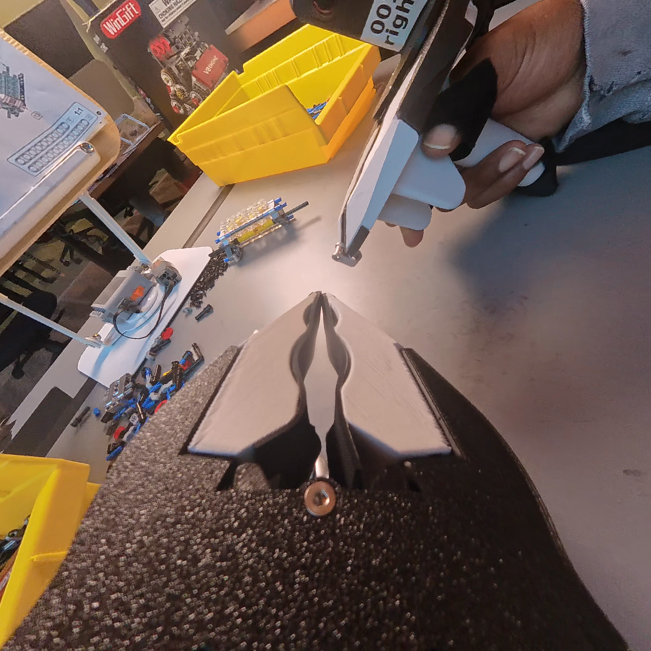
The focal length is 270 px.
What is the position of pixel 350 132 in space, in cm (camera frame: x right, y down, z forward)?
(3.6, -28.1, 39.8)

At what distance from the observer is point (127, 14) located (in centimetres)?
42.7

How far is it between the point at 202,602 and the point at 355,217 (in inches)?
5.71

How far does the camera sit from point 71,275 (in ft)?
10.575

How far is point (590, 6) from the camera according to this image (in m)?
0.139

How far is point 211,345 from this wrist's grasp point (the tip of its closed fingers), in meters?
0.189

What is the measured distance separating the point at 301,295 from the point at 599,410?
221mm

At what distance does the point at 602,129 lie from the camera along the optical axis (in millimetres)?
192

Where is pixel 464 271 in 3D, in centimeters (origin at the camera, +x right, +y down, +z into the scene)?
(10.4, -4.1, 20.5)

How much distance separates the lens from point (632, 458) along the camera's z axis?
0.395 feet

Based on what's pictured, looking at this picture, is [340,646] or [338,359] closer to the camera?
[340,646]

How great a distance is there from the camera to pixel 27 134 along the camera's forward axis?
272 mm

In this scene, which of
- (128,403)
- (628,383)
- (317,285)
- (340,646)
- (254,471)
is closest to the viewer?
(340,646)

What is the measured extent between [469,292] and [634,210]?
0.108 m

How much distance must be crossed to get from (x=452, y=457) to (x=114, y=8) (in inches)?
28.18

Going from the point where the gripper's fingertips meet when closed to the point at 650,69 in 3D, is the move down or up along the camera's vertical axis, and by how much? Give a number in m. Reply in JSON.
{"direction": "up", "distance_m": 0.126}

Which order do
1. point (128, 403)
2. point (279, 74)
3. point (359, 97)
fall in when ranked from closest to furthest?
point (128, 403) → point (359, 97) → point (279, 74)

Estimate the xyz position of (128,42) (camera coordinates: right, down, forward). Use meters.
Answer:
(-0.319, -0.458, 0.442)

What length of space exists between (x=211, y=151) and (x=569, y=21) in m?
0.454

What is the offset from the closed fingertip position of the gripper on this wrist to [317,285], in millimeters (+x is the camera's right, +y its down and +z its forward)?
(-8, -25, 116)

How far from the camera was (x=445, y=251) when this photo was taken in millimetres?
221

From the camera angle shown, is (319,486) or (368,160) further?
(368,160)

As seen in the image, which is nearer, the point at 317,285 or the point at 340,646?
the point at 340,646

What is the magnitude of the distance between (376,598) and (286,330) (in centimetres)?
7.9

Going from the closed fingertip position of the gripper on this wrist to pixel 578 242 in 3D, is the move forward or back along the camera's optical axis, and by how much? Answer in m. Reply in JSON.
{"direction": "forward", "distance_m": 0.026}

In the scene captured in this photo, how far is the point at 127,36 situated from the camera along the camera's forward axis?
1.436ft

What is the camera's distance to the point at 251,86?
1.731 feet
